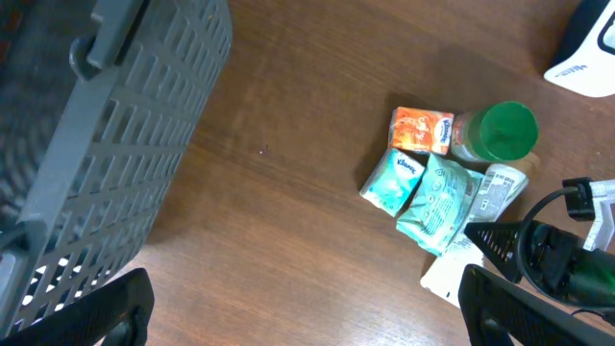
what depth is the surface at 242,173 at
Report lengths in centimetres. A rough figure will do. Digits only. 42
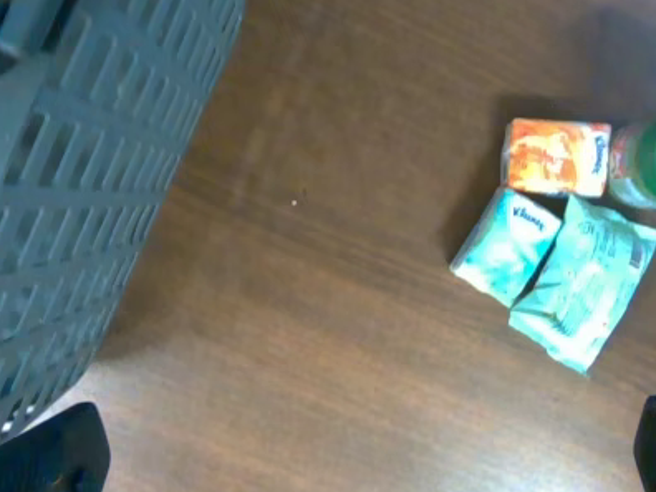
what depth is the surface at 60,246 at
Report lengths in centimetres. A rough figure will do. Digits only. 26
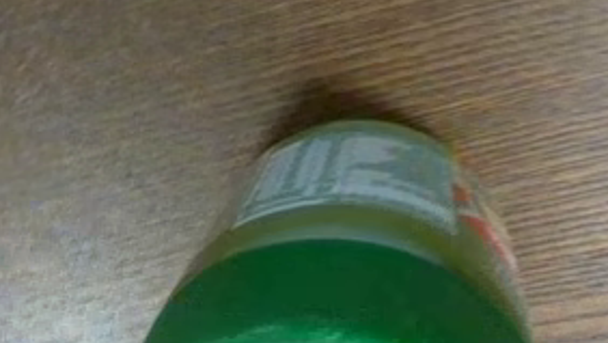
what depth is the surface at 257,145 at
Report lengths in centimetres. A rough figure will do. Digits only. 17
